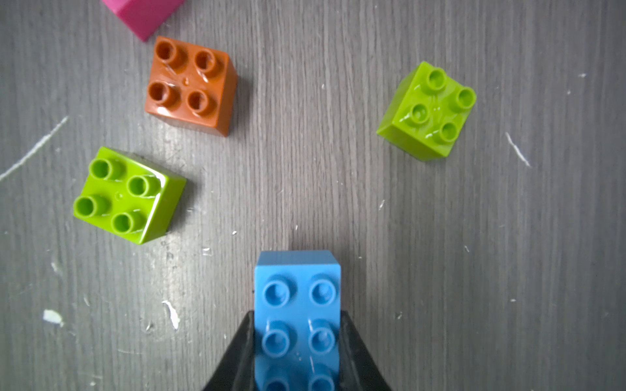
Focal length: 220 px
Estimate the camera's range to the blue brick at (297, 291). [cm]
7.5 cm
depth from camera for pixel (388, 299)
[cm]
12.4 cm
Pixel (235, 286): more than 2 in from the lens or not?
Yep
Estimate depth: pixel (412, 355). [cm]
12.6 cm
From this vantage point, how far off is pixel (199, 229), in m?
0.118 m
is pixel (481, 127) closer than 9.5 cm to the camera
Nope
